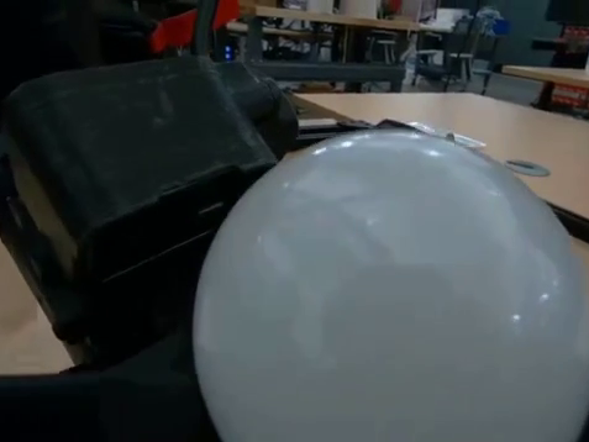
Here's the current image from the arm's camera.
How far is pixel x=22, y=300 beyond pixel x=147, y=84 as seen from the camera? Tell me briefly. 20.5 centimeters more distance.
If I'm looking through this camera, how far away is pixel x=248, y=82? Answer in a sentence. It's 11.3 centimeters away.
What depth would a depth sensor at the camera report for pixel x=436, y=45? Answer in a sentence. The camera is 450.6 centimeters from pixel x=436, y=45.
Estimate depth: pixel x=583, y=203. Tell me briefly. 52.8 centimeters.
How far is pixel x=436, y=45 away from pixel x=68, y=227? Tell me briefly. Approximately 514.7 centimeters.
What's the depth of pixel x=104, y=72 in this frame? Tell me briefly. Close to 9.2 centimeters.
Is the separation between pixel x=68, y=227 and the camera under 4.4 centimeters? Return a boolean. False
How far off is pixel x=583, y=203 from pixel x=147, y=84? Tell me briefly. Around 61.3 centimeters.
